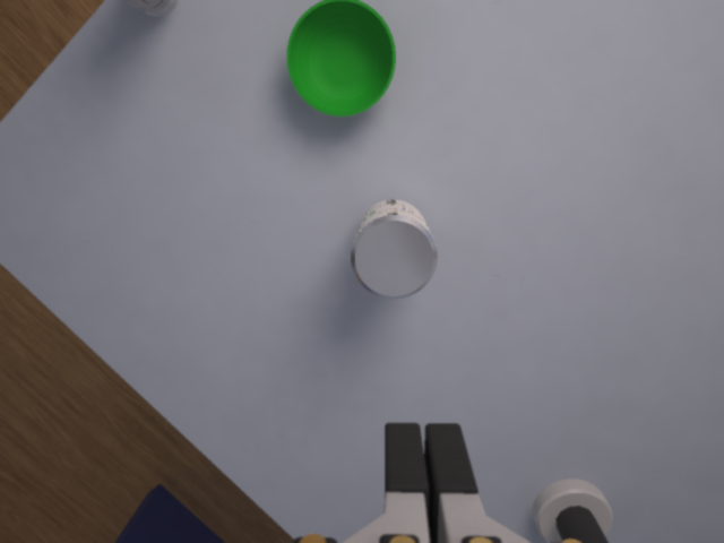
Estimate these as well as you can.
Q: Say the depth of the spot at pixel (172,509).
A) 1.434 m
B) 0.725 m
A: A) 1.434 m
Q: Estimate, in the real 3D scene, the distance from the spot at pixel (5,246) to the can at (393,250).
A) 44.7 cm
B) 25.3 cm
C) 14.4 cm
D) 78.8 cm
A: A) 44.7 cm
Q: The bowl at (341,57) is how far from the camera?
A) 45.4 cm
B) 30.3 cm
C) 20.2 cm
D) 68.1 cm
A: A) 45.4 cm
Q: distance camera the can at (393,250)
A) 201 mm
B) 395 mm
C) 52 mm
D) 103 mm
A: B) 395 mm
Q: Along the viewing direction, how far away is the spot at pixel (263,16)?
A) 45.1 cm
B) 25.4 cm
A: A) 45.1 cm
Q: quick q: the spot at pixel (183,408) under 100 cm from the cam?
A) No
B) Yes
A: B) Yes
